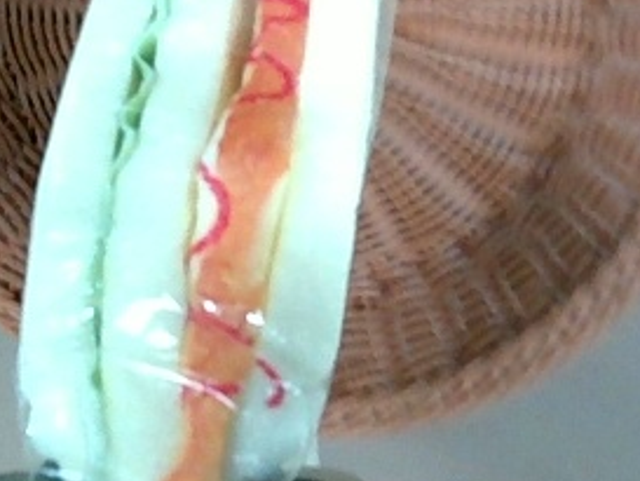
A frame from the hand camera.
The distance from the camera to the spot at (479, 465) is 40 cm.
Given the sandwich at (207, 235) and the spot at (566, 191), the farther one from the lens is the spot at (566, 191).
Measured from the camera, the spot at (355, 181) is 13 cm away.
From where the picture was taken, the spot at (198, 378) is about 12 cm away.
